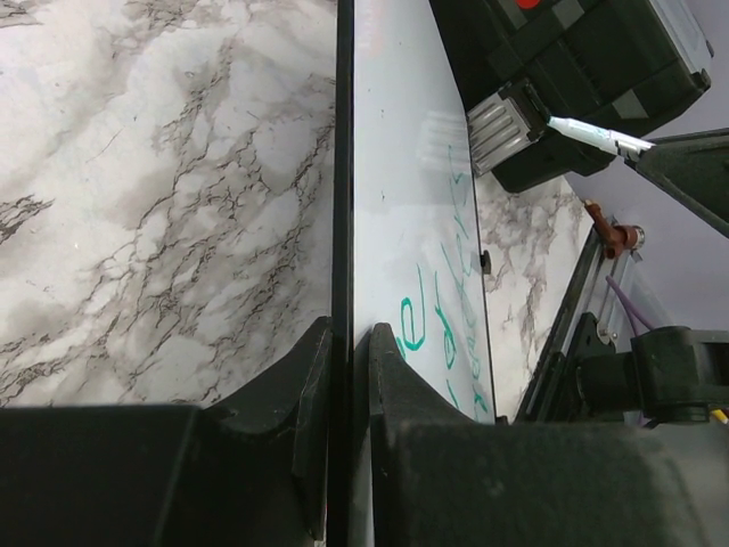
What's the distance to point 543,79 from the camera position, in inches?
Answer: 16.7
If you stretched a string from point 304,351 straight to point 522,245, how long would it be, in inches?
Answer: 18.4
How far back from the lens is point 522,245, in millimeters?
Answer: 532
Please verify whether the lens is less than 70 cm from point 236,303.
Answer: Yes
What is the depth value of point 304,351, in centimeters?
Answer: 11.4
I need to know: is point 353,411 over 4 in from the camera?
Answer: Yes
